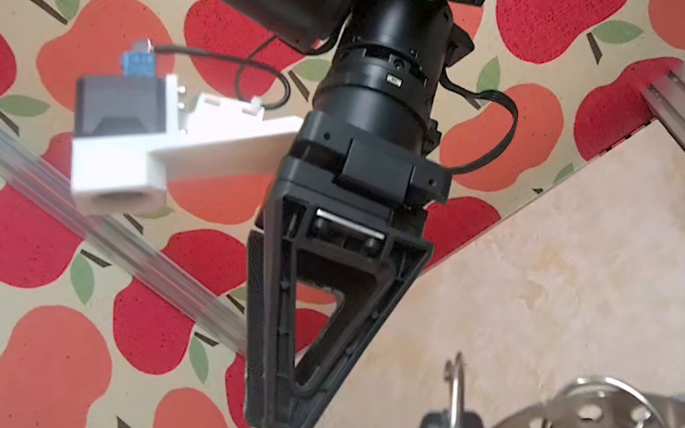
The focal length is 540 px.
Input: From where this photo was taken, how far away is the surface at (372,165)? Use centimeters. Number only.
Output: 20.9
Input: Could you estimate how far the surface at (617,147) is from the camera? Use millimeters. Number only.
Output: 639
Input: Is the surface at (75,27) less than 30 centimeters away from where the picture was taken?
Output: No
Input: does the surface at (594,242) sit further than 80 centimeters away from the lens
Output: No
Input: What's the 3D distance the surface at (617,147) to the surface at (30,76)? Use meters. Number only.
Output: 0.764
